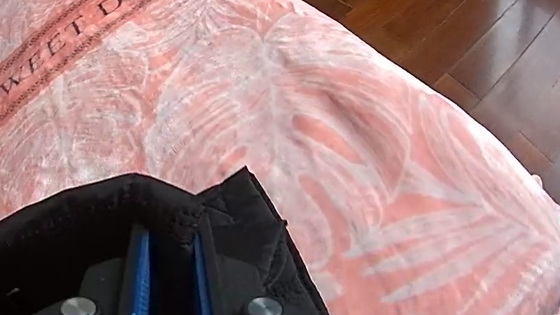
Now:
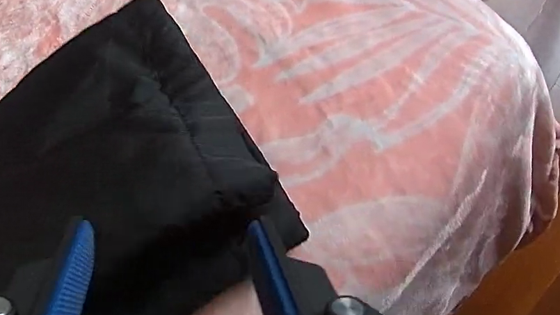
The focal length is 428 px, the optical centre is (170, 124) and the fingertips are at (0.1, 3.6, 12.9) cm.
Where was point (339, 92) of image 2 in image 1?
[416, 295]
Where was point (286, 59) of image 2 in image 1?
[374, 253]
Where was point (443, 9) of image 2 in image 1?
[515, 212]
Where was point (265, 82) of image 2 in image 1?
[353, 274]
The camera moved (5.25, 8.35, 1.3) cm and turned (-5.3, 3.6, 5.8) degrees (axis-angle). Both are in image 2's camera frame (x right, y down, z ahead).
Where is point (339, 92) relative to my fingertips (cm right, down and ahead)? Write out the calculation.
Same point in image 1: (416, 295)
Lens distortion: too large to triangulate
Estimated depth: about 21.3 cm
Right of the camera: about 8.9 cm
Down from the camera: about -1.7 cm
From the fingertips = (right, down, depth) - fingertips = (8.9, -1.7, 21.3) - (0.1, 3.6, 12.9) = (8.8, -5.3, 8.4) cm
Between the fingers? no
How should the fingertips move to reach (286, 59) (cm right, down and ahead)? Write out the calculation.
Same point in image 1: (374, 253)
Lens distortion: too large to triangulate
Estimated depth: about 23.8 cm
Right of the camera: about 6.7 cm
Down from the camera: about -3.7 cm
From the fingertips = (right, down, depth) - fingertips = (6.7, -3.7, 23.8) - (0.1, 3.6, 12.9) = (6.6, -7.3, 10.9) cm
Between the fingers? no
